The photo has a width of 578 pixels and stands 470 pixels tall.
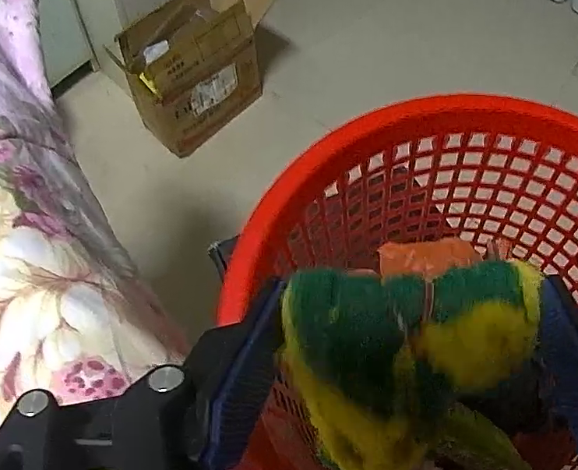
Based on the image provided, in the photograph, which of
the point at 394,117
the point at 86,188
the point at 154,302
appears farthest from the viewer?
the point at 86,188

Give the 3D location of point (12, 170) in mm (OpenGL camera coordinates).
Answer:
(-122, 22, -182)

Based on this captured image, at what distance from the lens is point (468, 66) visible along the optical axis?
1112 mm

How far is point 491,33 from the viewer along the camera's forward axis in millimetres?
1171

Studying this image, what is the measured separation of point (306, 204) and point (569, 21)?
146.4 centimetres

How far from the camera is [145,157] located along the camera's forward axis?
1048 millimetres

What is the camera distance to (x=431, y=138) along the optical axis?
0.660 ft

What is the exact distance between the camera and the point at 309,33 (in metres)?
1.209

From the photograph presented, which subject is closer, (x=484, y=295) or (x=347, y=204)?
(x=484, y=295)

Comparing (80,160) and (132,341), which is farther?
(80,160)

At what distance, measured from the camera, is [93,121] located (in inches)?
43.77

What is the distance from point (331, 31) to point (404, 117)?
113.6 centimetres

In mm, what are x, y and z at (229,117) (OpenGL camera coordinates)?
(-140, 259, -1061)

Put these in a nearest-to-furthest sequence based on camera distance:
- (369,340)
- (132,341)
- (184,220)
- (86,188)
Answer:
(369,340), (132,341), (86,188), (184,220)

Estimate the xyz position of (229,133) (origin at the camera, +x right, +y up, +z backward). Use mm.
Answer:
(-138, 221, -1058)

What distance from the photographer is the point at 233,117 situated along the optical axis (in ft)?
3.511

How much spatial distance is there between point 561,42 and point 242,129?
3.098 ft

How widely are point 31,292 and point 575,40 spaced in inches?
58.22

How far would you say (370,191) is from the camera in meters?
0.211

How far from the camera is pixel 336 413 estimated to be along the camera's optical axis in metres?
0.091

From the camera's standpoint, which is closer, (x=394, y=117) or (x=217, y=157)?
(x=394, y=117)

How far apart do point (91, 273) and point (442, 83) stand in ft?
3.576

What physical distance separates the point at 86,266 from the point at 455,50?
3.955 feet
